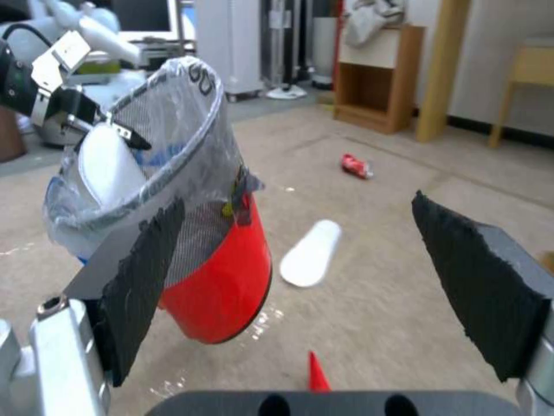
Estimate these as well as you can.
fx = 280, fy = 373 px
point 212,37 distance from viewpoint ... 2.21 metres
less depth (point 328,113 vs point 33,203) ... Point 33,203
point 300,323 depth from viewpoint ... 0.59 metres
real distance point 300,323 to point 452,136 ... 1.50 metres
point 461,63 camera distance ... 1.73 metres
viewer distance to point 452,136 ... 1.62 metres
